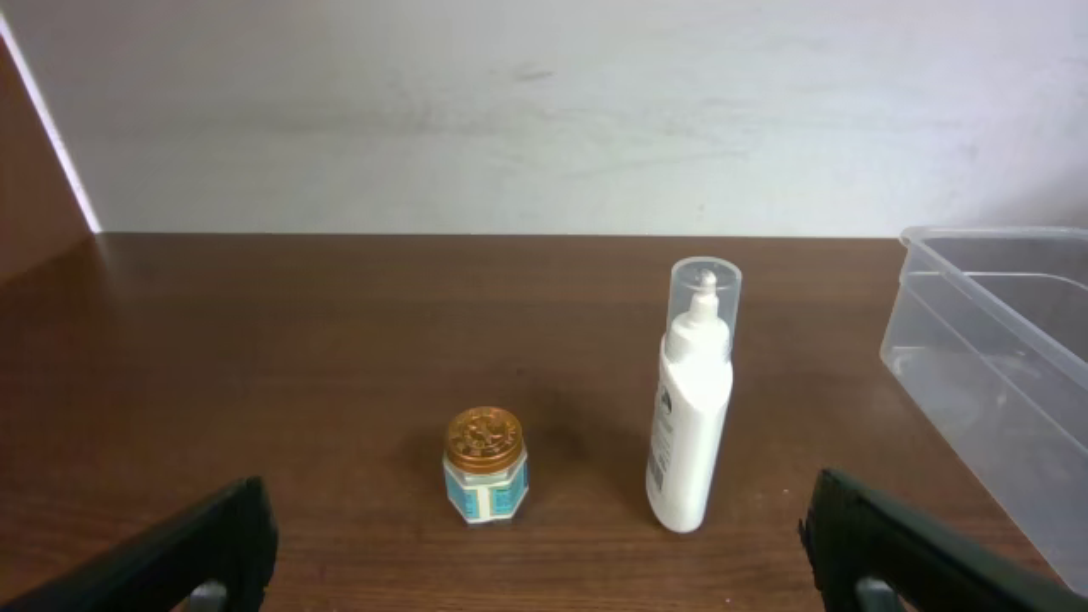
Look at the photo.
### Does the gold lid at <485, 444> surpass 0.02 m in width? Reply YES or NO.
YES.

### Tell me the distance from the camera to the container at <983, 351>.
About 0.311 m.

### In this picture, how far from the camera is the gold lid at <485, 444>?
About 0.274 m.

